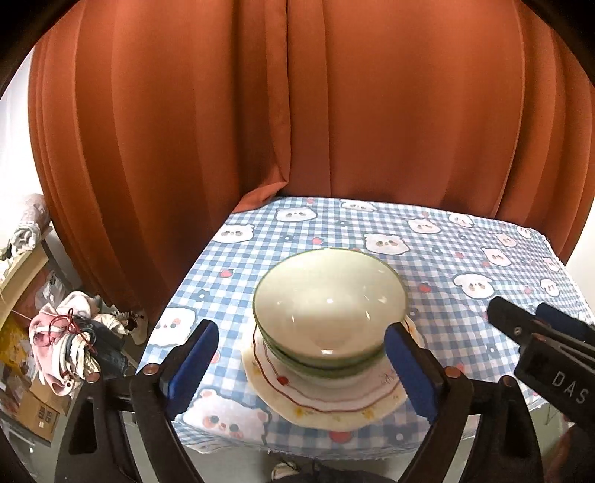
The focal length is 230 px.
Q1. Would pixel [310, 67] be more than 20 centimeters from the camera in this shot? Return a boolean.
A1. true

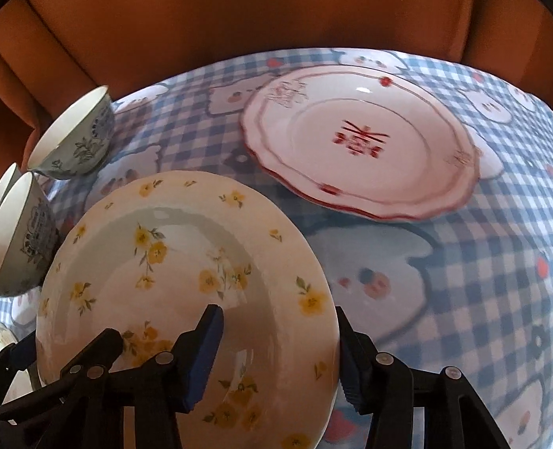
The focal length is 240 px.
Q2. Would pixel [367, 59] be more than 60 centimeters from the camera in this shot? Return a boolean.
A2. false

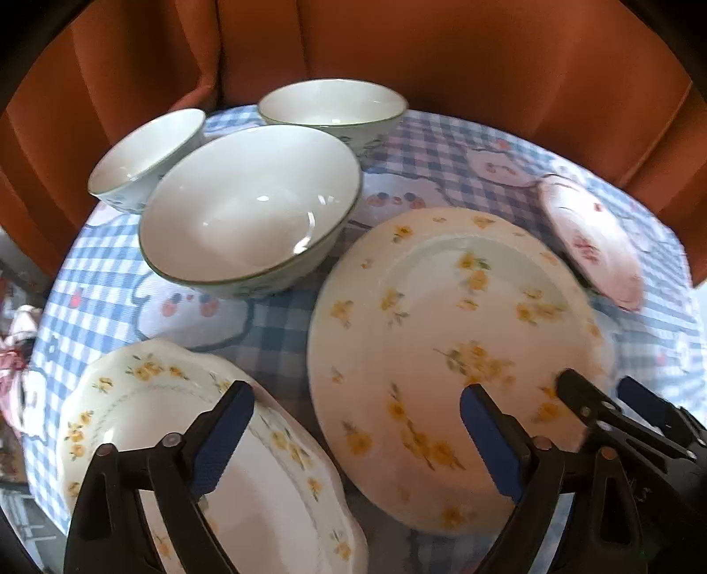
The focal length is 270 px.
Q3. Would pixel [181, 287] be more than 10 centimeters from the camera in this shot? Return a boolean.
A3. true

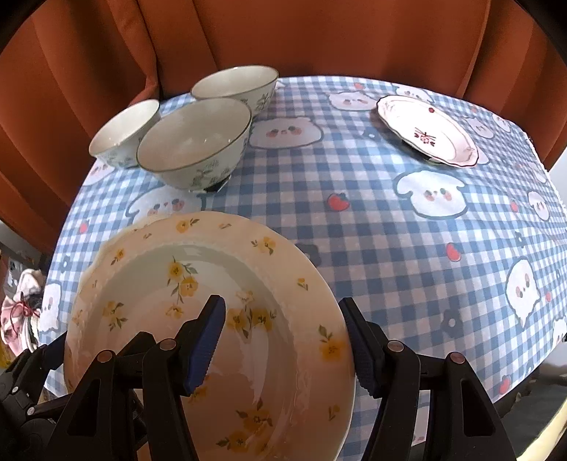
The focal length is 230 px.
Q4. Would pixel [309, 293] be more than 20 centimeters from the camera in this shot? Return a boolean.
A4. false

